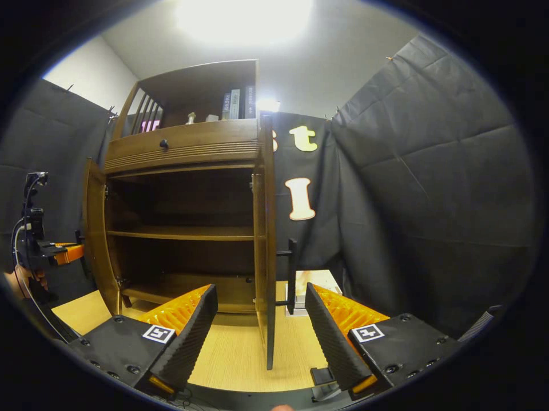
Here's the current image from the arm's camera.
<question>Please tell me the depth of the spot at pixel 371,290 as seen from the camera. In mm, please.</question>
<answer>Around 782 mm</answer>
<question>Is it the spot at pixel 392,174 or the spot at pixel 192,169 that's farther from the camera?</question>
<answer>The spot at pixel 392,174</answer>
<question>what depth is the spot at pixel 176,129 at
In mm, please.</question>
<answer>Around 462 mm</answer>
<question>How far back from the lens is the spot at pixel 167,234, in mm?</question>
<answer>Around 460 mm</answer>
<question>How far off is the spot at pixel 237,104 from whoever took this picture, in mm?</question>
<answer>Around 621 mm</answer>
